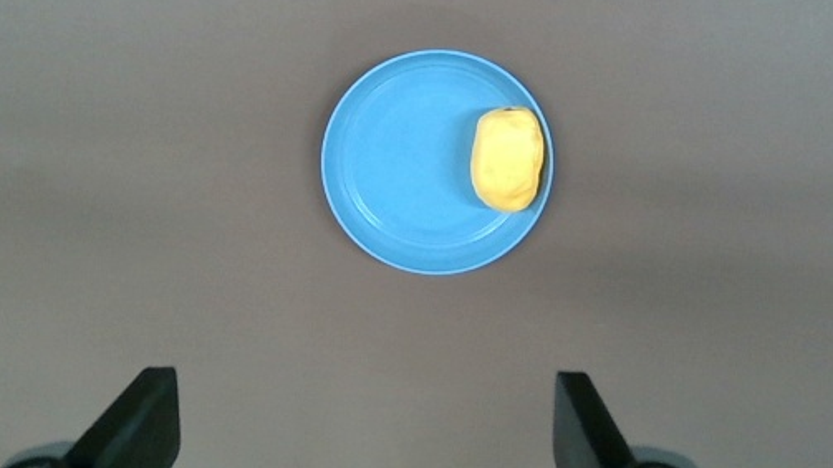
**Question:** How far laterally do the gripper fingers have to travel to be aligned with the potato at (507,159)?
**Answer:** Right 9.0 cm.

**Question:** How far in the gripper's pointing direction does the potato at (507,159) lie beyond the fingertips?
**Answer:** Approximately 36.5 cm.

**Question:** In the approach direction, what's the distance between the fingertips and the plate at (394,169)?
**Answer:** Approximately 41.2 cm.

**Question:** Seen from my wrist camera, is the potato at (507,159) above or below my line, and how far?
**Answer:** Up 1.2 cm.

